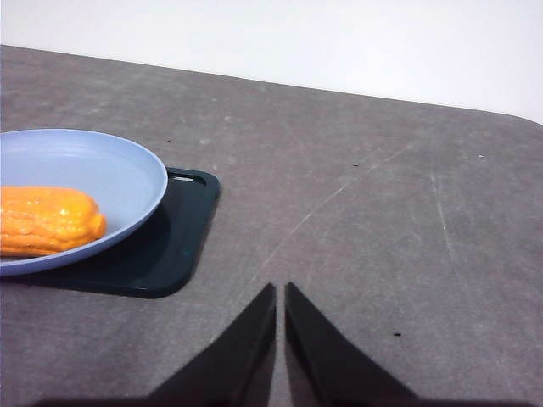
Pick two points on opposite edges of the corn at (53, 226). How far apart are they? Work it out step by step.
Physical size: about 4.6 cm
Edge pixels: (53, 186), (53, 253)
Size in the image = 253 - 186 = 67 px
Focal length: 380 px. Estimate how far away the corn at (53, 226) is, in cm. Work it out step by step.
Distance = focal length * physical size / size in the image = 380 * 4.6 / 67 = 26.1 cm
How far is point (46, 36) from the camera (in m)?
0.648
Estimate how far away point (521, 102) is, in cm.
69.1
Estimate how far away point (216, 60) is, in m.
0.663
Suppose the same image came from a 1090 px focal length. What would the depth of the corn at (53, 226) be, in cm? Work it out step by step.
Distance = focal length * physical size / size in the image = 1090 * 4.6 / 67 = 74.8 cm
